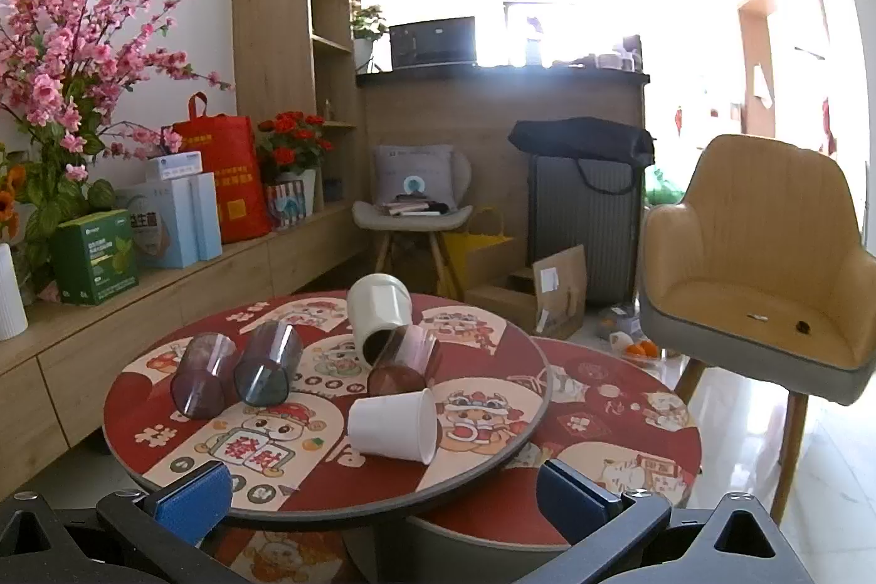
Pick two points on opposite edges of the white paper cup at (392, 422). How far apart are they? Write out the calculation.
Real size ≈ 5.3 cm
Edges: (392, 395), (392, 457)
Size in the image = 457 - 395 = 62 px
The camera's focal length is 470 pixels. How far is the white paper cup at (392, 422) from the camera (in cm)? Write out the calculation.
Depth = focal length × real size / size in the image = 470 × 5.3 / 62 = 40.2 cm
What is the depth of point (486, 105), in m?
1.873
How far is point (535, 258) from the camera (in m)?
1.867
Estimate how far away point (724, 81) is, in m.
2.593
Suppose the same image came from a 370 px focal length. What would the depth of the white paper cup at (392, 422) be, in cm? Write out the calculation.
Depth = focal length × real size / size in the image = 370 × 5.3 / 62 = 31.6 cm
